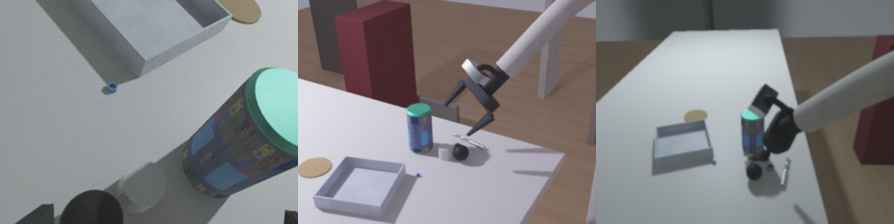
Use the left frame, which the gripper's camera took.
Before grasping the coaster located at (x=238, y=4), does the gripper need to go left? Nope
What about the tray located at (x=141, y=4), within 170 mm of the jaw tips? Nope
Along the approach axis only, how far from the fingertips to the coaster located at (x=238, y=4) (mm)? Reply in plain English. Moving straight along its axis, the tool tip reaches the level of the coaster located at (x=238, y=4) after 329 mm.
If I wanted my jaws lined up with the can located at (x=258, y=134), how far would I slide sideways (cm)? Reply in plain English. Measured sideways from the fingers, the position of the can located at (x=258, y=134) is 5.2 cm right.
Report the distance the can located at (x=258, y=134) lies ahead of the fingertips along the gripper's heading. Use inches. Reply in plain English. Counting only the direction the gripper points, the can located at (x=258, y=134) is ahead of the jaw tips by 1.4 in.
